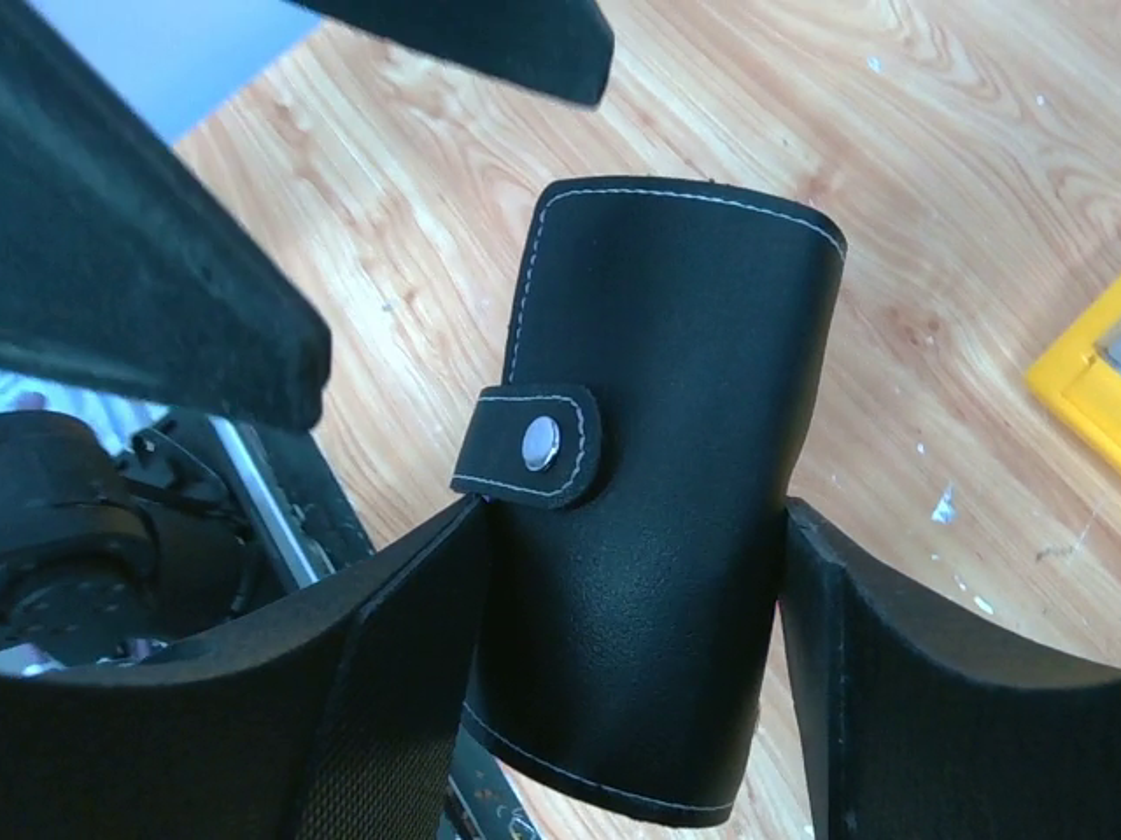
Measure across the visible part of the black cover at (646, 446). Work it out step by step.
Actual span ≈ 10.5 cm
Endpoints: (580, 796), (697, 182)
Apparent span = √((697 − 580)² + (796 − 182)²) = 625 px
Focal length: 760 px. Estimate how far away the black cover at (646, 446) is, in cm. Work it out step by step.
Distance from the camera = focal length × actual span / apparent span = 760 × 10.5 / 625 = 12.8 cm
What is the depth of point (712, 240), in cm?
13.0
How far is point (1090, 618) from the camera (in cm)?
29.9
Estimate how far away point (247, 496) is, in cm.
39.8
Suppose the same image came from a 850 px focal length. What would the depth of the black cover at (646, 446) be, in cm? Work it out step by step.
Distance from the camera = focal length × actual span / apparent span = 850 × 10.5 / 625 = 14.3 cm
